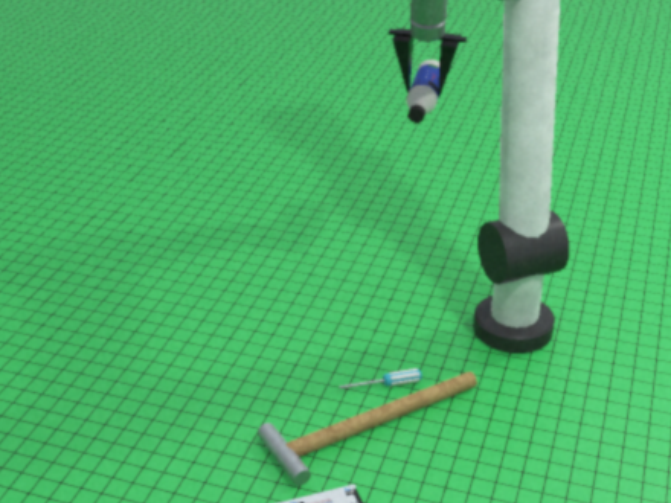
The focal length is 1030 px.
point-to-point distance the hammer located at [354, 426]–the surface at [371, 416] (feet) = 0.1
nearer item, the hammer located at [354, 426] vs the bottle located at [423, 92] = hammer
estimated depth of the screwdriver located at [394, 378] (feet) = 5.1
more distant: the surface at [552, 102] or the surface at [41, 154] = surface at [41, 154]
